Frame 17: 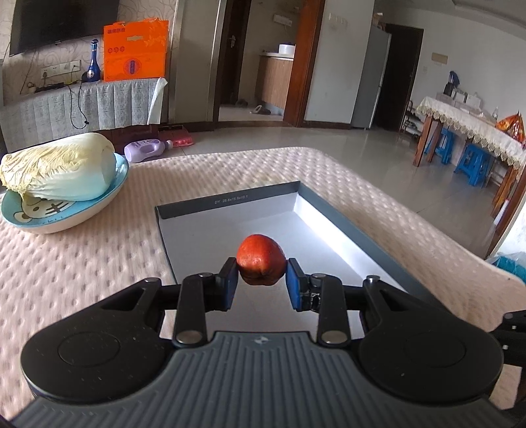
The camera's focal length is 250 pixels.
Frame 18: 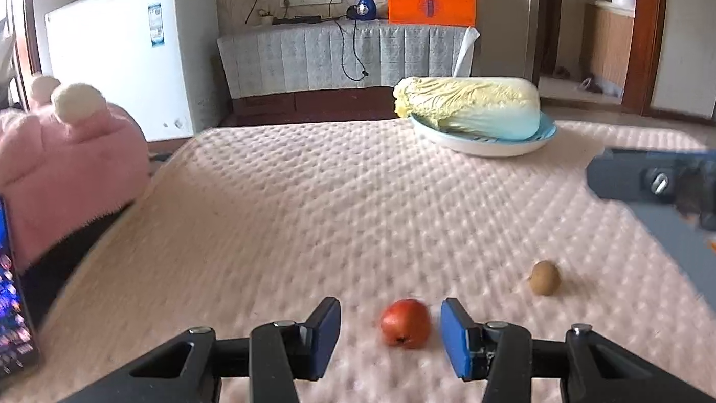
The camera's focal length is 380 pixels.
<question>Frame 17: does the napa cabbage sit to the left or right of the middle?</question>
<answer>Left</answer>
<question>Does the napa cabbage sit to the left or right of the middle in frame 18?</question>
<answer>Right</answer>
